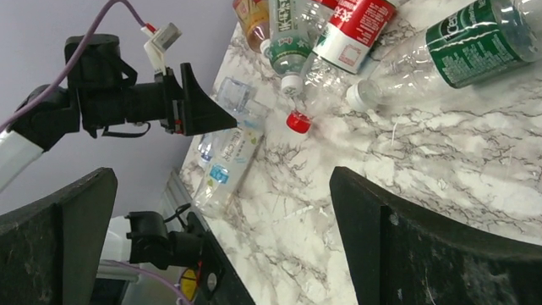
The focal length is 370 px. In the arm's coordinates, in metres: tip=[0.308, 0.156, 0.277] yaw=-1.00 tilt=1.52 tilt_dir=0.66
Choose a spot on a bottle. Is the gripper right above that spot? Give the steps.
Bottle: pixel (529, 19)
Where the gripper would land: (526, 256)
Gap right in the picture ≈ 0.086 m
Gap up in the picture ≈ 0.137 m
Picture right, in the arm's axes = (cos(yaw), sin(yaw)) = (cos(-1.00), sin(-1.00)) = (0.540, -0.841)
Picture up, in the arm's axes = (-sin(yaw), cos(yaw)) = (0.841, 0.540)
Move = gap right × picture right + gap up × picture up = 0.086 × (0.540, -0.841) + 0.137 × (0.841, 0.540) = (0.162, 0.002) m
Target = tip + move = (0.308, 0.156) + (0.162, 0.002) = (0.470, 0.158) m
Length of the move = √(0.162² + 0.002²) = 0.162 m
Lined up (within 0.02 m)? 0.162 ≥ 0.02, so no
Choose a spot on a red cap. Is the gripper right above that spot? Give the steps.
Red cap: pixel (298, 122)
Where the gripper would land: (526, 256)
Gap right in the picture ≈ -0.178 m
Gap up in the picture ≈ 0.208 m
Picture right, in the arm's axes = (cos(yaw), sin(yaw)) = (cos(-1.00), sin(-1.00)) = (0.540, -0.841)
Picture up, in the arm's axes = (-sin(yaw), cos(yaw)) = (0.841, 0.540)
Move = gap right × picture right + gap up × picture up = -0.178 × (0.540, -0.841) + 0.208 × (0.841, 0.540) = (0.079, 0.262) m
Target = tip + move = (0.308, 0.156) + (0.079, 0.262) = (0.387, 0.418) m
Length of the move = √(0.079² + 0.262²) = 0.274 m
Lined up (within 0.02 m)? 0.274 ≥ 0.02, so no
